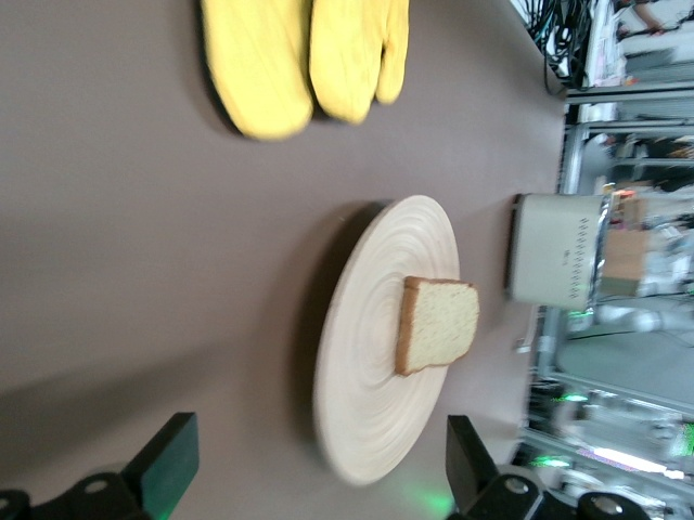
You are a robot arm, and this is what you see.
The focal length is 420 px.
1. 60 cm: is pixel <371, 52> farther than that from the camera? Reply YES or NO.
NO
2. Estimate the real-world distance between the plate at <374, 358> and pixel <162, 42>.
That's roughly 30.8 cm.
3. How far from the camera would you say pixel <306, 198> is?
That's 33.2 cm.
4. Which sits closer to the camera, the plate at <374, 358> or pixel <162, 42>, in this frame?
Pretty sure it's pixel <162, 42>.
